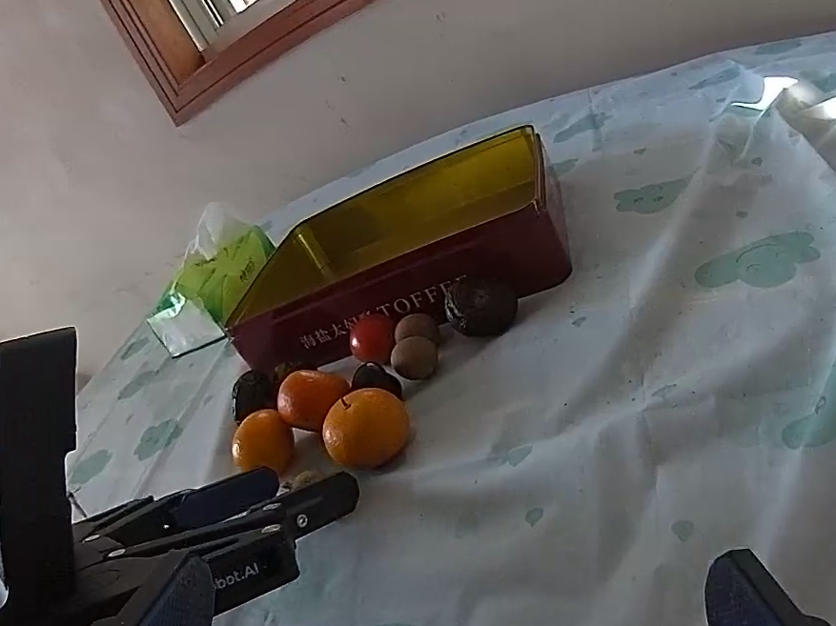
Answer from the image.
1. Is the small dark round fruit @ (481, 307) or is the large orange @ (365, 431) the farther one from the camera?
small dark round fruit
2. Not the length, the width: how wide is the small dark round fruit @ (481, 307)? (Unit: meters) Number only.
0.038
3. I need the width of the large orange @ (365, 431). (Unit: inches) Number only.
1.6
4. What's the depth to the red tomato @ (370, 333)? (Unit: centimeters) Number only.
34.0
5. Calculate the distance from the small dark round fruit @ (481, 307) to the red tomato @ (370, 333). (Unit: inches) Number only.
2.8
